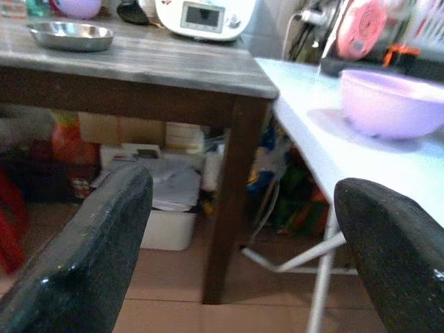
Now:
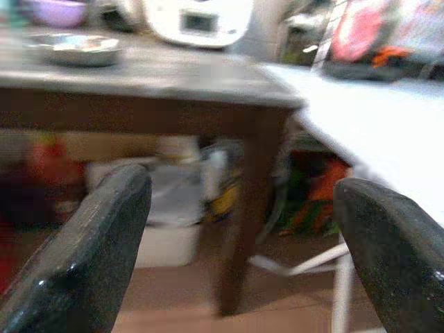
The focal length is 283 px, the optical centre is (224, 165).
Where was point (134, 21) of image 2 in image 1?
[147, 15]
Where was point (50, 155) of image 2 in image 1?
[66, 135]
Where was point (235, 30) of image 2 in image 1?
[239, 24]
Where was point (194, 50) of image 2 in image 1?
[198, 43]
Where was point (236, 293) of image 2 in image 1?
[221, 281]
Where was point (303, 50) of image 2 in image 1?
[312, 47]
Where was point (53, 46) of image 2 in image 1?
[54, 32]
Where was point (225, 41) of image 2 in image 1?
[227, 35]
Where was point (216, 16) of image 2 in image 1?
[221, 9]
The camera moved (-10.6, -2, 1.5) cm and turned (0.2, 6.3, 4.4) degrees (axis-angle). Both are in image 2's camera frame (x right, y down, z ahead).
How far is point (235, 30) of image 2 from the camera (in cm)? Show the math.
In image 1: (239, 24)
Lens distortion: small
With the camera's turn undone = (239, 24) rotated by (-0.2, -6.3, -4.4) degrees = (197, 25)
Parallax in x = 197 - 235 = -38 px
Pixels from centre = 197 - 224 = -27 px
Depth = (focal length · move right - pixels from centre · move ahead) / parallax = (283 · (-10.6) - (-27) · 1.5) / (-38) = (-2999.8 - (-40.5)) / (-38) = -2959.3 / (-38) = 77.9 cm
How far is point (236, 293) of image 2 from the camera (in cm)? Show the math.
In image 1: (221, 281)
Lens distortion: small
With the camera's turn undone = (221, 281) rotated by (-0.2, -6.3, -4.4) degrees = (199, 284)
Parallax in x = 199 - 236 = -37 px
Pixels from centre = 199 - 224 = -25 px
Depth = (focal length · move right - pixels from centre · move ahead) / parallax = (283 · (-10.6) - (-25) · 1.5) / (-37) = (-2999.8 - (-37.5)) / (-37) = -2962.3 / (-37) = 80.1 cm
